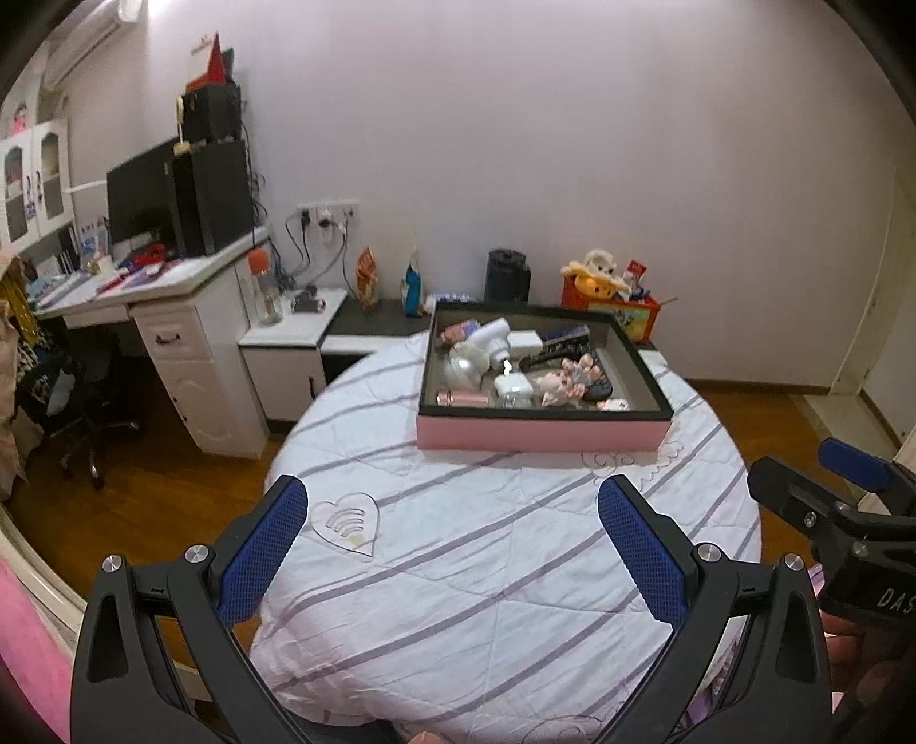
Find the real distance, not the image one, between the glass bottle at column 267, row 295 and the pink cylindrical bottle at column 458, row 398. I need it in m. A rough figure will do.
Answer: Approx. 0.97 m
